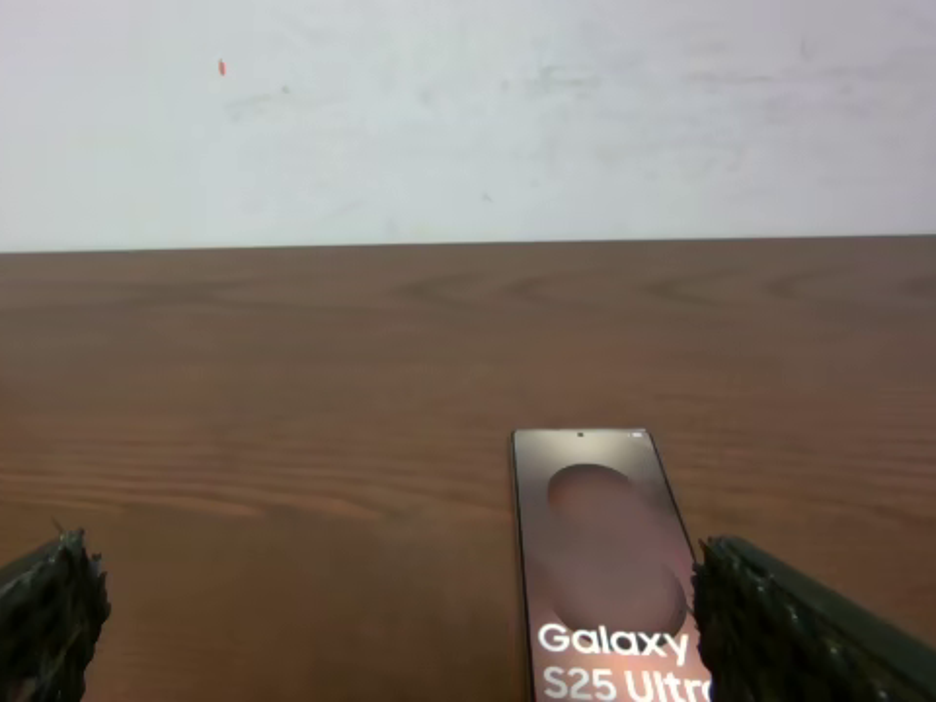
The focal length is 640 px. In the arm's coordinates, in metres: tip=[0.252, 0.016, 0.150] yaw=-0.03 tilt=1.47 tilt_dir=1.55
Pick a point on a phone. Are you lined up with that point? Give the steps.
Phone: at (605, 552)
Where the gripper would land if it went straight down: below the image
Gap right in the image ~ 0.093 m
Gap up in the image ~ 0.130 m
Image right, in the arm's axes = (cos(yaw), sin(yaw)) = (cos(-0.03), sin(-0.03)) = (1.000, -0.030)
Image up, in the arm's axes = (-sin(yaw), cos(yaw)) = (0.030, 1.000)
Move = gap right * image right + gap up * image up = 0.093 * (1.000, -0.030) + 0.130 * (0.030, 1.000) = (0.097, 0.127) m
New position = tip + move = (0.252, 0.016) + (0.097, 0.127) = (0.349, 0.143) m
Length of the move = sqrt(0.097**2 + 0.127**2) = 0.160 m
Lined up (within 0.02 m)? 0.160 >= 0.02, so no
